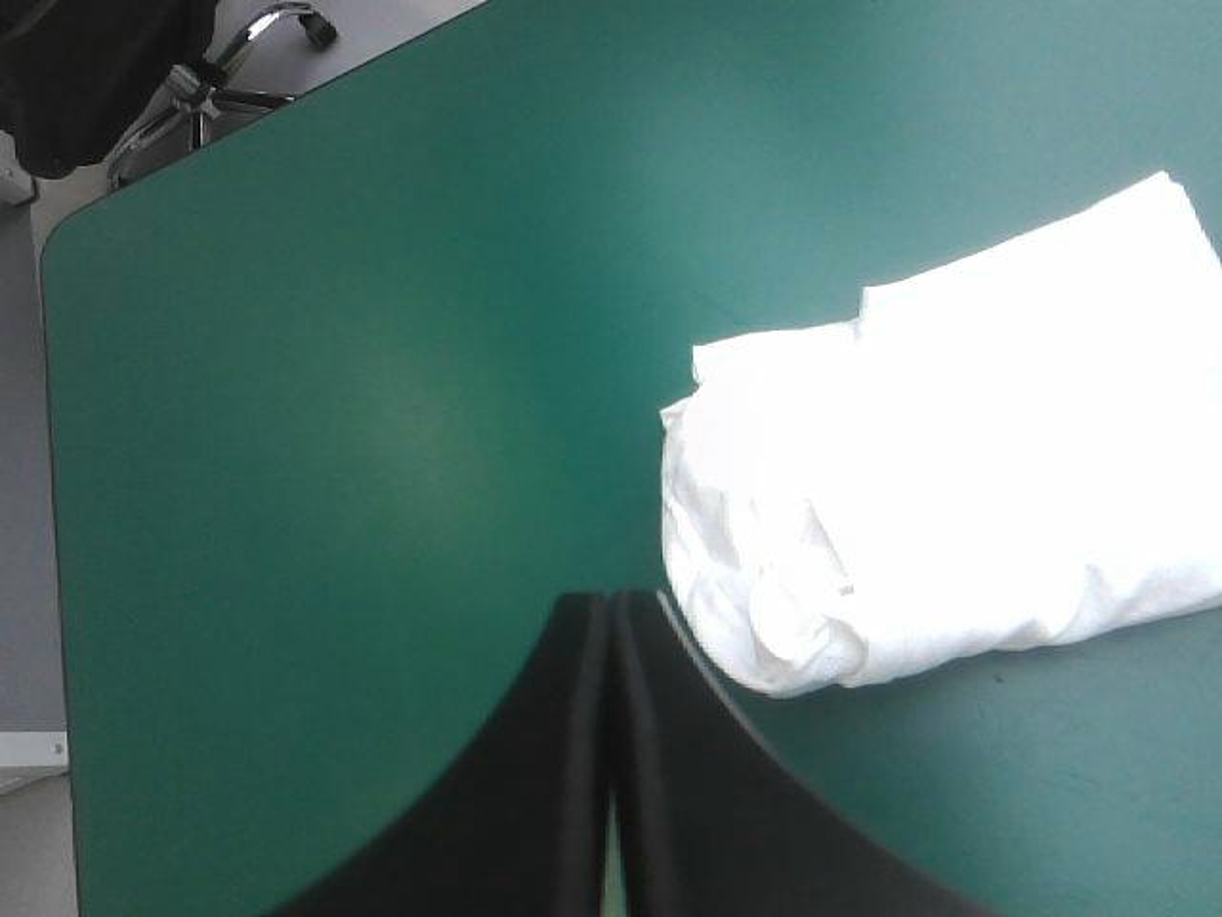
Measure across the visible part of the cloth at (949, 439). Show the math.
Actual size ≈ 16.9 cm
Opposite edges: (908, 279), (1002, 648)
Apparent size = √((1002 - 908)² + (648 - 279)²) = 381 px
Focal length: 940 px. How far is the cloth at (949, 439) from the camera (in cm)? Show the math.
Depth = focal length × actual size / apparent size = 940 × 16.9 / 381 = 41.7 cm
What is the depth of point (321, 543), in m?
0.507
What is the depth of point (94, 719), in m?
0.521
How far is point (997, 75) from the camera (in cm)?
46.4
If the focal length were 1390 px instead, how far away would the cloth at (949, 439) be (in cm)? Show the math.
Depth = focal length × actual size / apparent size = 1390 × 16.9 / 381 = 61.7 cm
